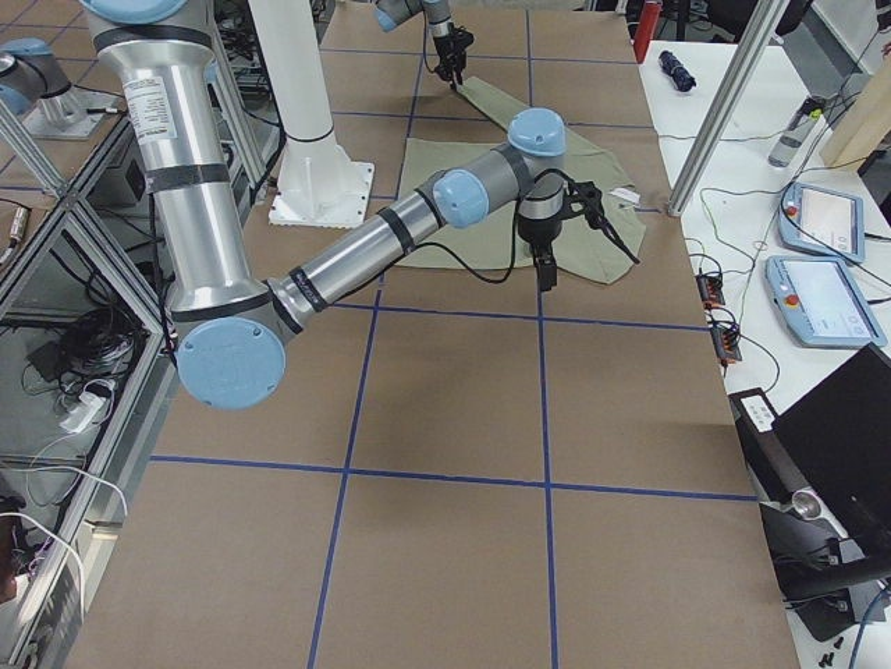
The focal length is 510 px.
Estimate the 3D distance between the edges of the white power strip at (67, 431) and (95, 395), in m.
0.168
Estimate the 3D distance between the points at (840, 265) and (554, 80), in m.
1.091
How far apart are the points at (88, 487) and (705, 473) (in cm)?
186.0
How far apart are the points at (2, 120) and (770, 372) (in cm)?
203.8
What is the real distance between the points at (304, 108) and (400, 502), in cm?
90.5
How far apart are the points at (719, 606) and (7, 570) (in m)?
1.920
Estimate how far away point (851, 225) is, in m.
1.529
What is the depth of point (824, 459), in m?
0.909
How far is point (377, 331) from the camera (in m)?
1.215
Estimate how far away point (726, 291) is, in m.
1.411
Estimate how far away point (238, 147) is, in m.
1.327
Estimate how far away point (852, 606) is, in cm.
94.2
